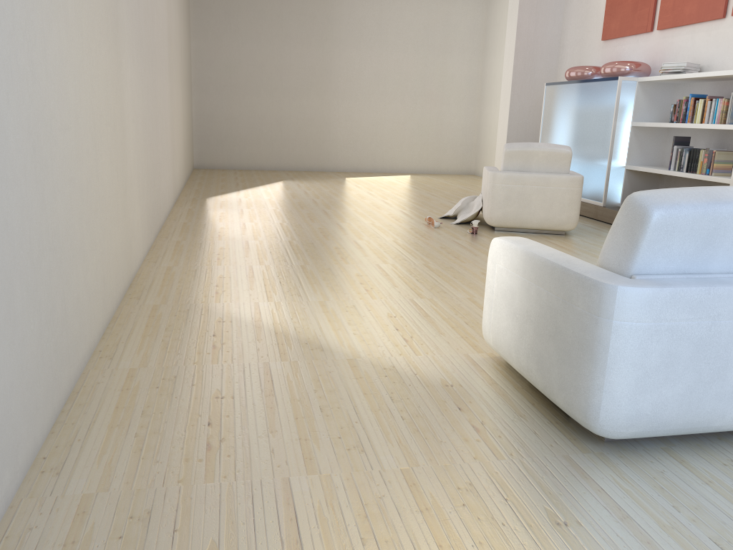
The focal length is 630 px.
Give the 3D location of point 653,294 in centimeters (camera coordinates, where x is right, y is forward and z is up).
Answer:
(86, 191, -6)

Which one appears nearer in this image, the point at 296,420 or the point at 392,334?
the point at 296,420

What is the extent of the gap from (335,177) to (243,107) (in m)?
2.18

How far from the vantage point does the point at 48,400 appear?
2048mm

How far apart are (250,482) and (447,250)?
361cm

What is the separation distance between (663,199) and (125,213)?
9.41 feet

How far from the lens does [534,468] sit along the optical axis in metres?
1.96

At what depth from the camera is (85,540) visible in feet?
5.09

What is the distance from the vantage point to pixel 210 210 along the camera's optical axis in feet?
22.3

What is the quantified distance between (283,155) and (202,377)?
9.66m

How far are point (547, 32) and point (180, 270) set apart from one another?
23.6 ft

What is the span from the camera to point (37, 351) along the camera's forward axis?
194cm

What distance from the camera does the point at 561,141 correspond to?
796 centimetres

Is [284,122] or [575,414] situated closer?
[575,414]

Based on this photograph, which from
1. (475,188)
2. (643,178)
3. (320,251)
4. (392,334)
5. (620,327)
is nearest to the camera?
(620,327)

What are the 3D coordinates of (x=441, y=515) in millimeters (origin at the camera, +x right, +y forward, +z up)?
(201, 1708, -646)

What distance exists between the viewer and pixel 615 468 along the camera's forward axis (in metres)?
1.98

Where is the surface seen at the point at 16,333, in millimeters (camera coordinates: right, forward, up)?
(-965, 1751, -161)

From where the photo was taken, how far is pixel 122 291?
11.6 ft

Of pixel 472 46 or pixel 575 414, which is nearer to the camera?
pixel 575 414

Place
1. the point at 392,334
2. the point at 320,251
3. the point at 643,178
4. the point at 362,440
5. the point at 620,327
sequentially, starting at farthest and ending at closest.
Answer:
the point at 643,178 > the point at 320,251 > the point at 392,334 > the point at 362,440 > the point at 620,327

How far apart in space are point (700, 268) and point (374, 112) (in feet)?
34.0

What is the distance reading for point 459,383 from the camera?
2570 mm
